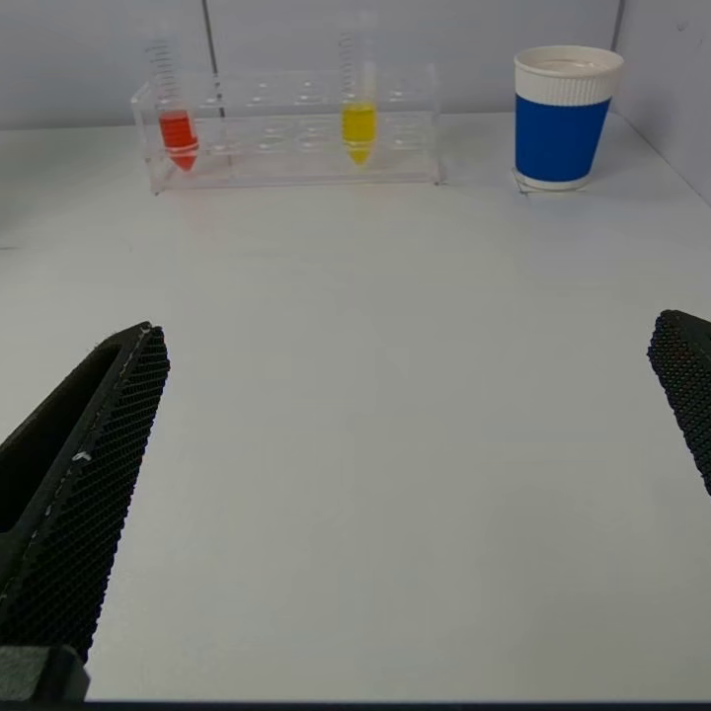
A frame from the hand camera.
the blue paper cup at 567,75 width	6 centimeters
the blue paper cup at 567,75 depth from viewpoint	44 centimeters
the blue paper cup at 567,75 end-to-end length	11 centimeters
